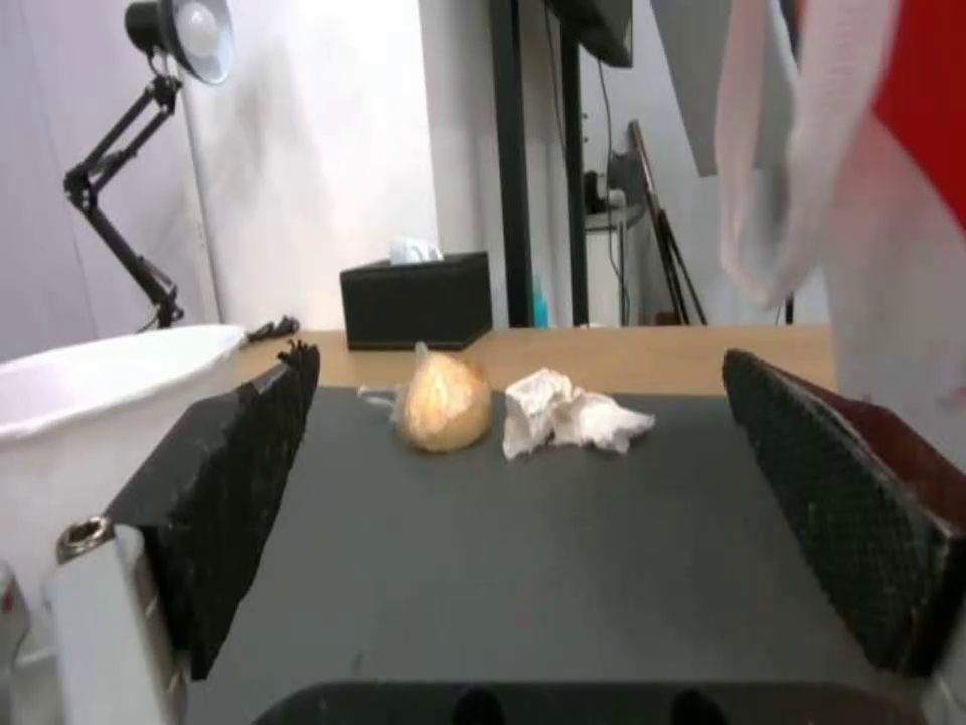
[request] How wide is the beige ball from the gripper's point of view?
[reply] ~7.6 cm
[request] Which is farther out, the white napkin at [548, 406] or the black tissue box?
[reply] the black tissue box
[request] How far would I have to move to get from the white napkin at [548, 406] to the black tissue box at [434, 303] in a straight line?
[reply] ~35.3 cm
